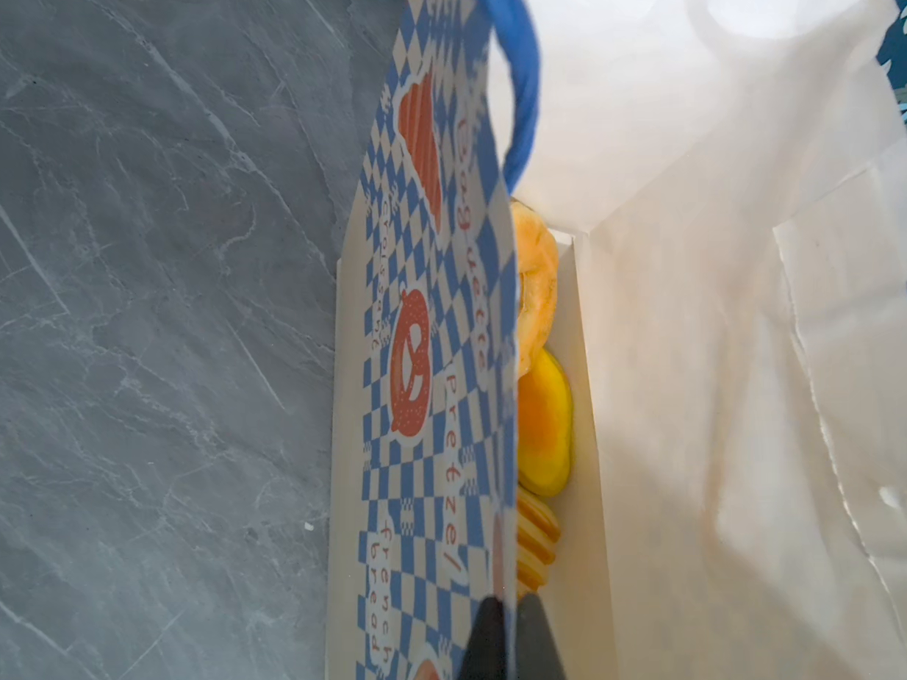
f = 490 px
[INFO] Up/down (gripper camera) from the tool axis to the bag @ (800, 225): up
[INFO] the bag horizontal offset from tool tip: 11.1 centimeters right
